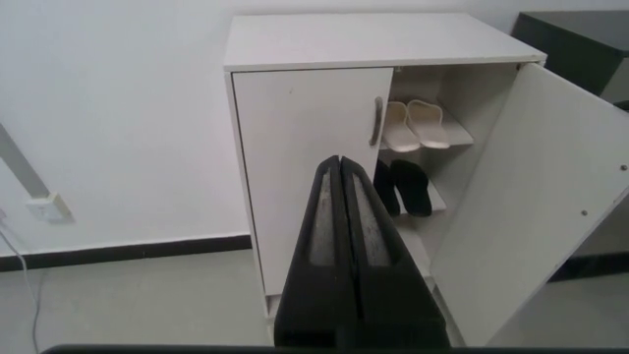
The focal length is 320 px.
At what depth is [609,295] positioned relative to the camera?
1077mm

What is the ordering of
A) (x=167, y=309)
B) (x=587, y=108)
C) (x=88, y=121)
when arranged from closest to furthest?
1. (x=587, y=108)
2. (x=88, y=121)
3. (x=167, y=309)

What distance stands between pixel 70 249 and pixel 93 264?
8.3 cm

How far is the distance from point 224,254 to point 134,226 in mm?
284

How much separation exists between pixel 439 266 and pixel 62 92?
992 millimetres

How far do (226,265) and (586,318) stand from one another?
3.788 feet

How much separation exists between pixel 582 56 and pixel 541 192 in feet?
0.89

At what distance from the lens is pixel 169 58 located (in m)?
0.67

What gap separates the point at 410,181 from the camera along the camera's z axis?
0.85 meters

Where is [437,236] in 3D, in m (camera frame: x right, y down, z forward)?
(0.336, 0.149, 0.874)

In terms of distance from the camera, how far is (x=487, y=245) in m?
0.68

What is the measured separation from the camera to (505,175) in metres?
0.61

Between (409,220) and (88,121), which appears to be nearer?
(88,121)

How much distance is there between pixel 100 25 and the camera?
0.61 meters

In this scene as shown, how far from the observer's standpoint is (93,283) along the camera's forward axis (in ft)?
3.22

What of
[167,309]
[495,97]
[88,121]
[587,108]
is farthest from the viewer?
[167,309]

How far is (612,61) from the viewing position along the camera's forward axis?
21.14 inches

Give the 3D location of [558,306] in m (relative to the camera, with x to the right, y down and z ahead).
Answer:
(0.791, 0.403, 1.034)

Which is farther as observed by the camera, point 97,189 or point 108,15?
point 97,189

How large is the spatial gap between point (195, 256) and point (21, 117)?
58.1 centimetres

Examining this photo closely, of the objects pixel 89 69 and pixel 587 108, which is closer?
pixel 587 108

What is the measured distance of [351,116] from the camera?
1.669ft

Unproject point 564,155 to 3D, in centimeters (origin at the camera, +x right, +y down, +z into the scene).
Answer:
(38.0, -3.9, 48.5)
